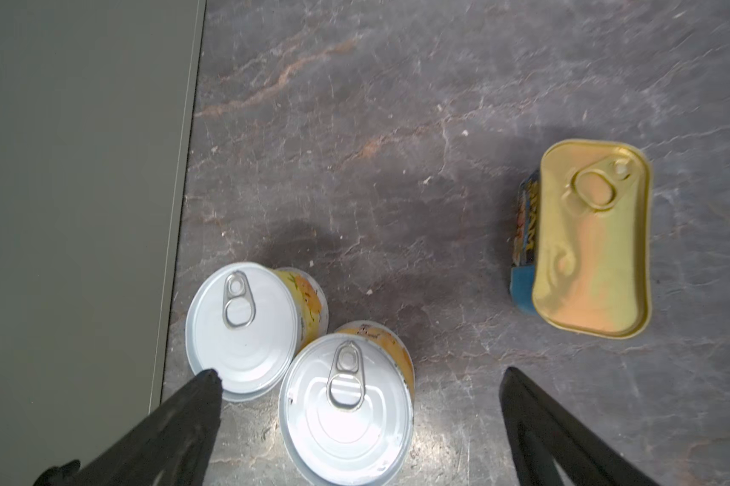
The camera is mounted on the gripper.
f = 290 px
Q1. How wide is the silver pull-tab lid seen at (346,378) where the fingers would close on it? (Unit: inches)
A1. 0.8 in

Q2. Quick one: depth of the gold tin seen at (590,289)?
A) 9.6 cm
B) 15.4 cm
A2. B) 15.4 cm

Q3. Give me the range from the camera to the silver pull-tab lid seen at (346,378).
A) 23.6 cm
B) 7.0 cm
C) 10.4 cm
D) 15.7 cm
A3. D) 15.7 cm

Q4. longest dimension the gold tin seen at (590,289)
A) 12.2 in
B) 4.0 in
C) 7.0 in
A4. B) 4.0 in

